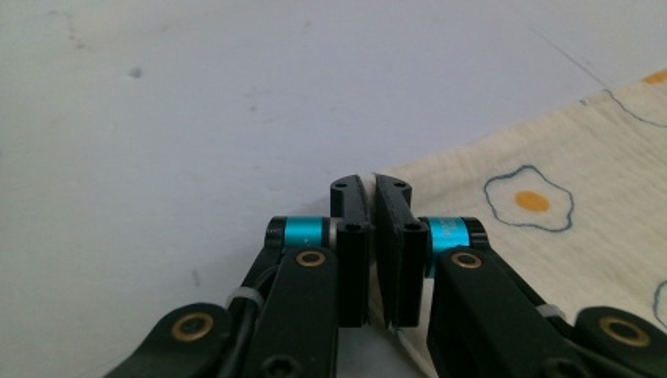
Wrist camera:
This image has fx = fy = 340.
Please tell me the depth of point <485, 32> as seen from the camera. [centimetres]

17.4

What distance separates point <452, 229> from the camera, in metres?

0.080

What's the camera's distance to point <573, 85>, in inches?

6.1

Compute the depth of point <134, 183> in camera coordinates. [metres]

0.123

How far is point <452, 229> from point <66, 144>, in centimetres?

14.3

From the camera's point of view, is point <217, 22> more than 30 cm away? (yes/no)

no

